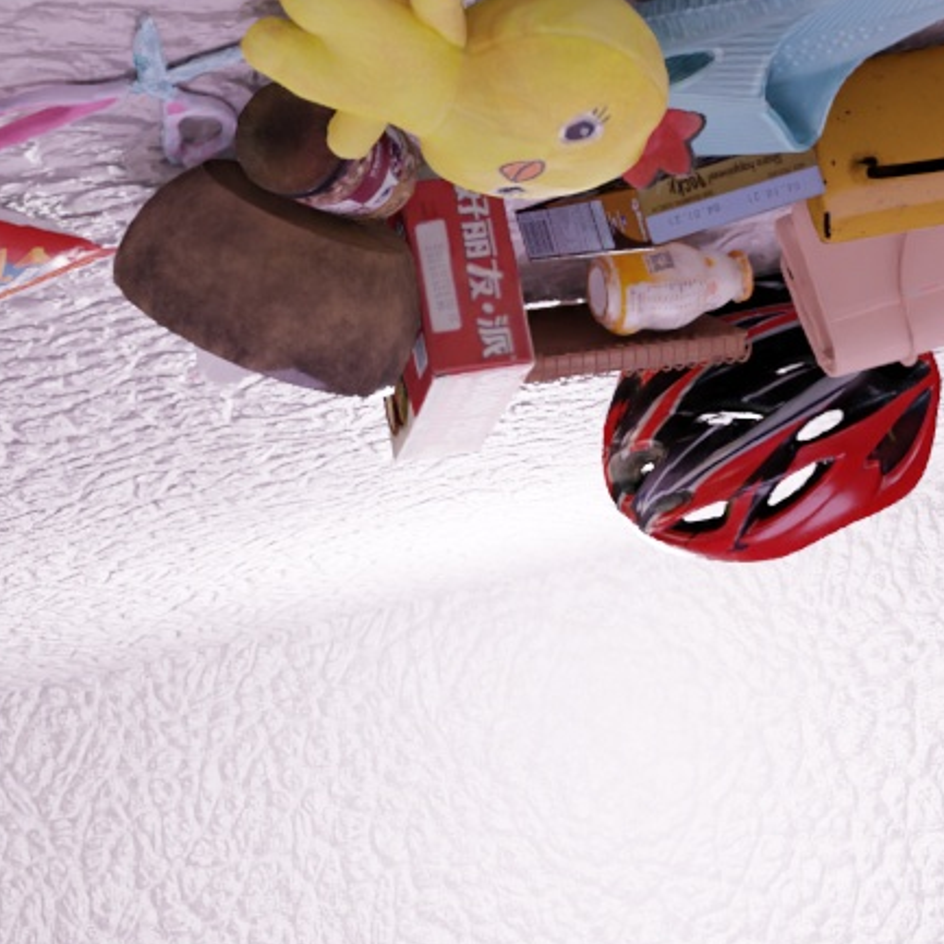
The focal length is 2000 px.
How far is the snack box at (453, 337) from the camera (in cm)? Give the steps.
Edges: (441, 179), (419, 460)
True size ≈ 16.6 cm
Apparent size = √((441 - 419)² + (460 - 179)²) = 282 px
Depth = focal length × true size / apparent size = 2000 × 16.6 / 282 = 117.7 cm
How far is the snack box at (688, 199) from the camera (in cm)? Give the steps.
Edges: (519, 244), (819, 169)
True size ≈ 17.0 cm
Apparent size = √((819 - 519)² + (244 - 169)²) = 309 px
Depth = focal length × true size / apparent size = 2000 × 17.0 / 309 = 110.0 cm
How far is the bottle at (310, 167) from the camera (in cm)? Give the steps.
Edges: (236, 124), (411, 192)
True size ≈ 9.2 cm
Apparent size = √((411 - 236)² + (192 - 124)²) = 188 px
Depth = focal length × true size / apparent size = 2000 × 9.2 / 188 = 97.9 cm
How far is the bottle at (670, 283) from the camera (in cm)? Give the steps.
Edges: (587, 301), (754, 272)
True size ≈ 11.5 cm
Apparent size = √((754 - 587)² + (301 - 272)²) = 169 px
Depth = focal length × true size / apparent size = 2000 × 11.5 / 169 = 136.1 cm
